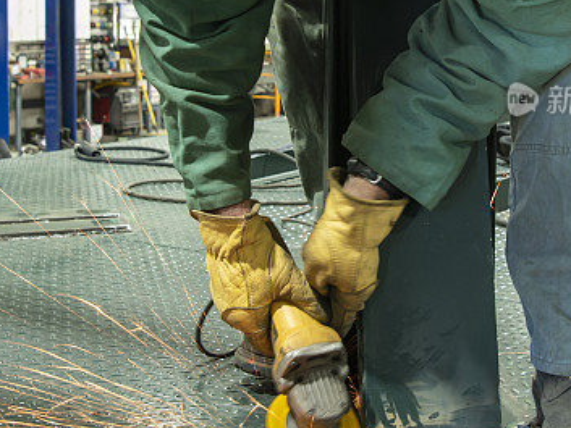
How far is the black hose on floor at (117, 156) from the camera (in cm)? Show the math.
Endpoints: (73, 152), (170, 157)
Actual size ≈ 36.8 cm
Apparent size = √((170 - 73)² + (157 - 152)²) = 97 px
Focal length ≈ 1000 px
Distance = focal length · actual size / apparent size = 1000 · 36.8 / 97 = 379.4 cm
